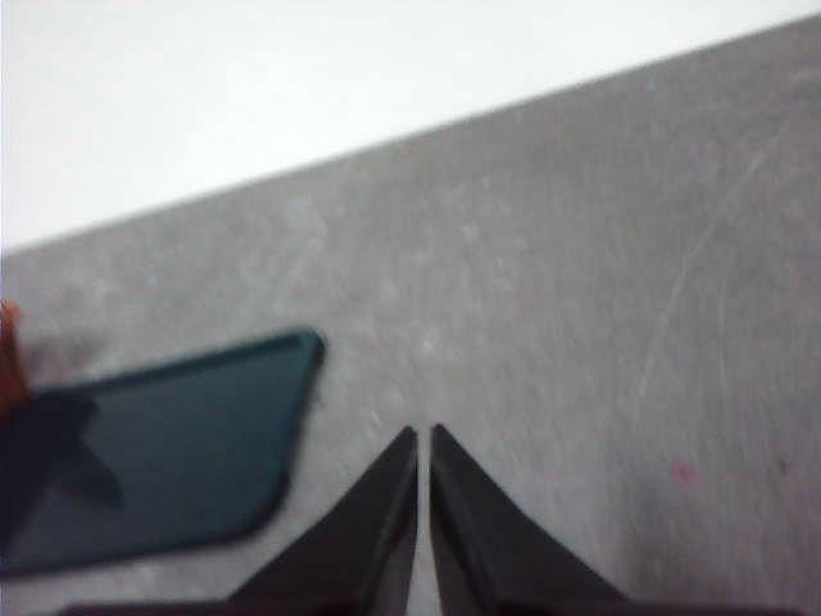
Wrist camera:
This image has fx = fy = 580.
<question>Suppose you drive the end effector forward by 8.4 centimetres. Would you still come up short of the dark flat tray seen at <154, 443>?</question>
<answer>yep</answer>
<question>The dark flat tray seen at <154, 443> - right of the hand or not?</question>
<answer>nope</answer>
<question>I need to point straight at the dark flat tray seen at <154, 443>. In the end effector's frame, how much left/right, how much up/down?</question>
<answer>left: 16.7 centimetres / down: 13.9 centimetres</answer>
